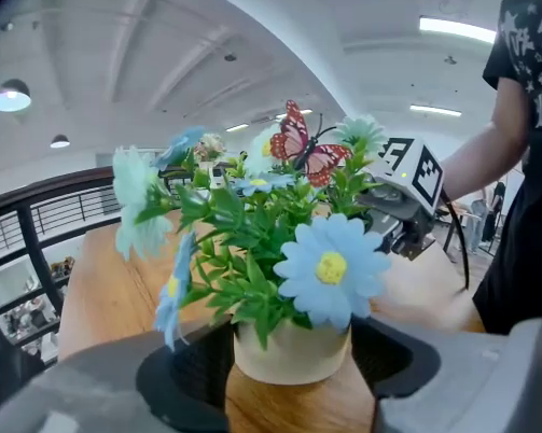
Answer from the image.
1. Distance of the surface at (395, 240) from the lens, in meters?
That's 0.154 m.
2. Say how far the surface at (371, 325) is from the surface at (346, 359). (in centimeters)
approx 7.7 cm
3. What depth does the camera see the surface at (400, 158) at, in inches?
Approximately 5.6 in.
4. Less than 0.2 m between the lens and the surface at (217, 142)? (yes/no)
no
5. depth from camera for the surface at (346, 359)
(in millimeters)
It's roughly 106 mm from the lens.
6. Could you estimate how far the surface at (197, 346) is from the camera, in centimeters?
Estimated at 6.5 cm.
